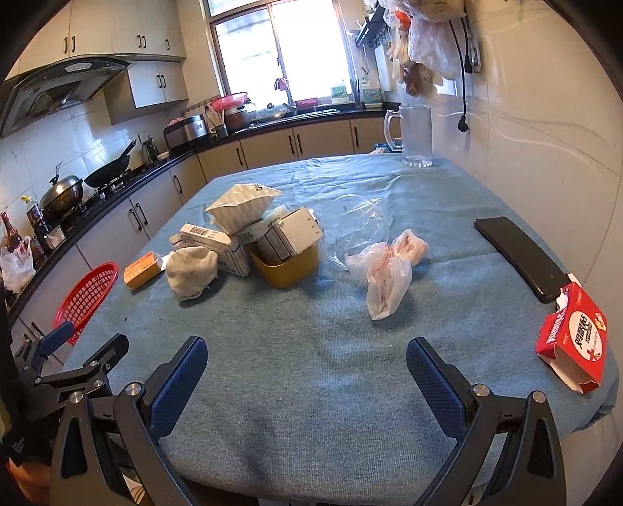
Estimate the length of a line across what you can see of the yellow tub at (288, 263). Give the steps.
True size ≈ 6.8 cm
Edges: (256, 267), (318, 265)
Size in the image = sqrt((318 - 256)^2 + (267 - 265)^2) = 62 px
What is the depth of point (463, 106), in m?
0.52
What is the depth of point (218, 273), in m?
0.29
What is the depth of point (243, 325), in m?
0.22
